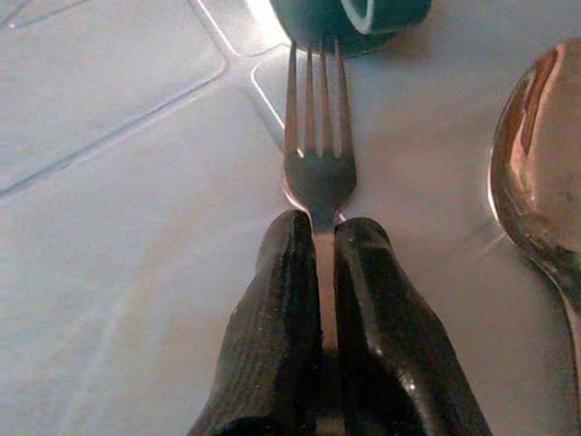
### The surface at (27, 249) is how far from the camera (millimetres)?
110 millimeters

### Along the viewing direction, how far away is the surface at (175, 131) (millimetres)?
128 millimeters

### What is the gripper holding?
A fork, by its handle

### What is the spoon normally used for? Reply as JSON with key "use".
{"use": "scooping, stirring or eating food"}

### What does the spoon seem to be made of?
It seems to be made of shiny metal.

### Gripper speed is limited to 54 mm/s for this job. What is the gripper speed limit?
The gripper speed limit is 54 mm/s.

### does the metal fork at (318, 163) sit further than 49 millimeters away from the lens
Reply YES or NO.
YES

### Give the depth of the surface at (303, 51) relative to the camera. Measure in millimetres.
133 millimeters

